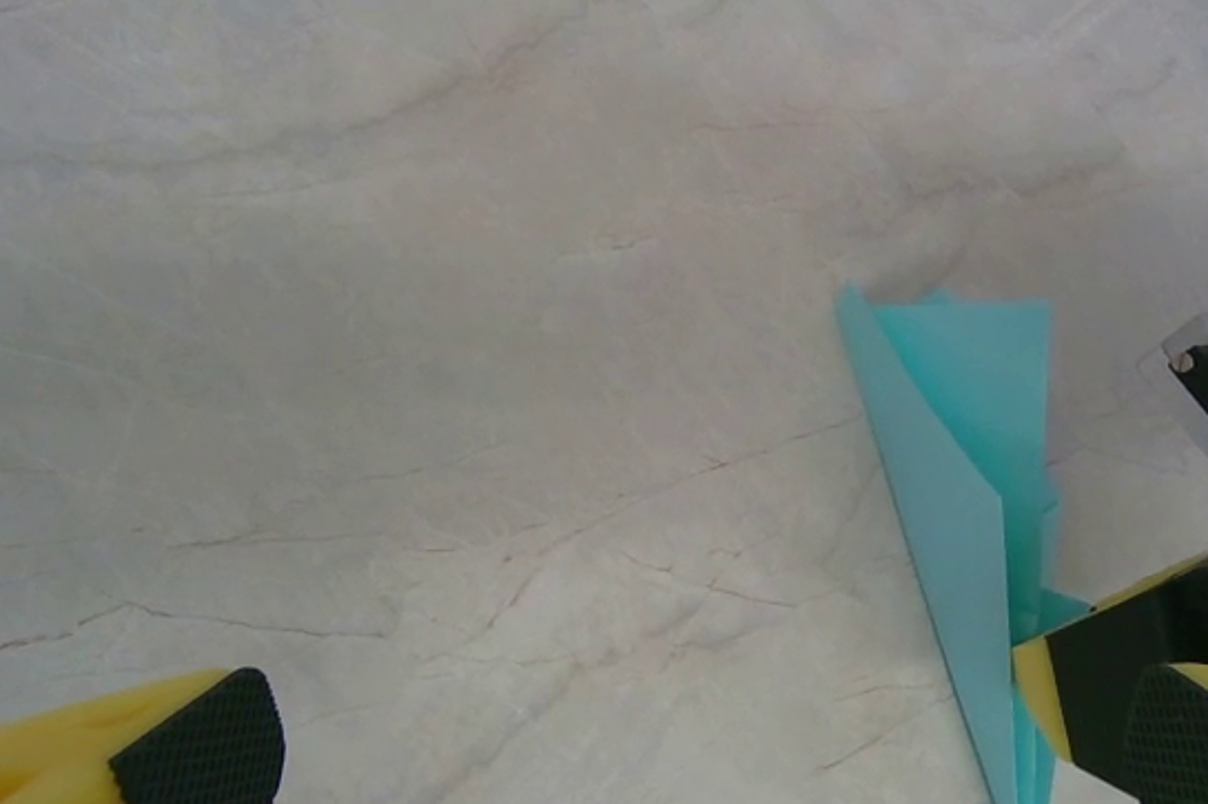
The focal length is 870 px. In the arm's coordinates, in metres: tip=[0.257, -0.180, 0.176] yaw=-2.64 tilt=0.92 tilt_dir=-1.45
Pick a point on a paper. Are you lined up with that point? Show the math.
Paper: pixel (951, 370)
Where the gripper would land if lowered vertically: (428, 723)
Gap right in the image ≈ 0.165 m
Gap up in the image ≈ 0.117 m
Image right, in the arm's axes = (cos(yaw), sin(yaw)) = (cos(-2.64), sin(-2.64)) = (-0.877, -0.481)
Image up, in the arm's axes = (-sin(yaw), cos(yaw)) = (0.481, -0.877)
Move = gap right * image right + gap up * image up = 0.165 * (-0.877, -0.481) + 0.117 * (0.481, -0.877) = (-0.088, -0.182) m
Target = tip + move = (0.257, -0.180) + (-0.088, -0.182) = (0.169, -0.362) m
Distance to move = sqrt((-0.088)^2 + (-0.182)^2) = 0.202 m
Lined up (within 0.02 m)? 0.202 >= 0.02, so no
